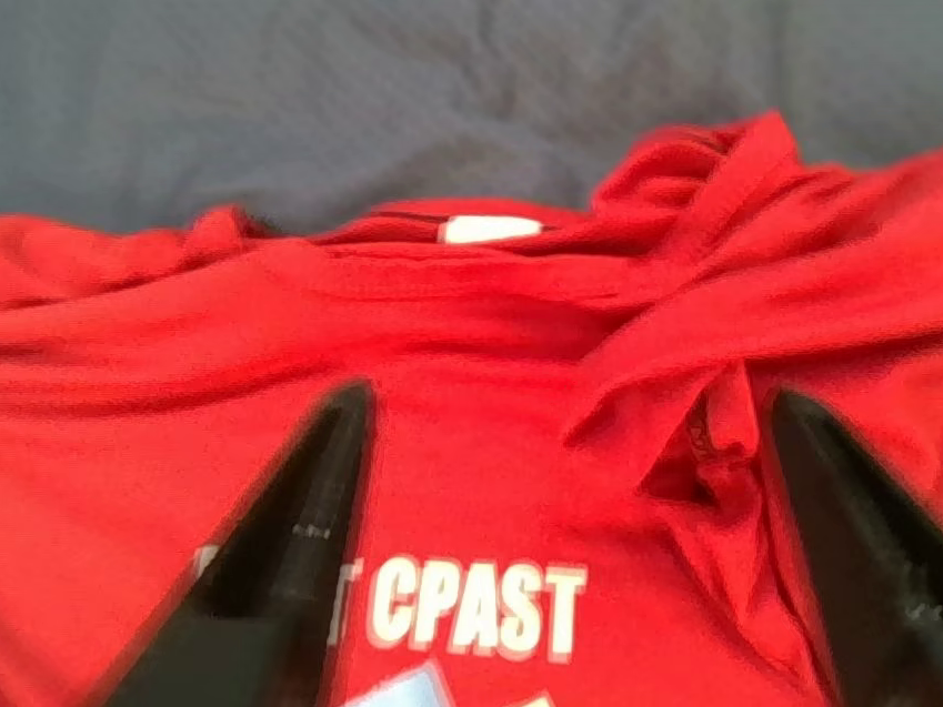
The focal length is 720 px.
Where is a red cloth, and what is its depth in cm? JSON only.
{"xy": [66, 374], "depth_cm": 26.3}
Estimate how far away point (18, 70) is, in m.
0.32
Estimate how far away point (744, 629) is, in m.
0.21
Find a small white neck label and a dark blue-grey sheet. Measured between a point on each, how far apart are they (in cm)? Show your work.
Small white neck label: at (465, 228), depth ≈ 23.8 cm
Dark blue-grey sheet: at (116, 113), depth ≈ 29.9 cm
Difference in the image plane ≈ 16.5 cm
Depth difference = 29.9 − 23.8 = 6.1 cm
Total distance = √(difference in the image plane² + depth difference²) = √(16.5² + 6.1²) = 17.6 cm
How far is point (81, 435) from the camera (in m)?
0.27
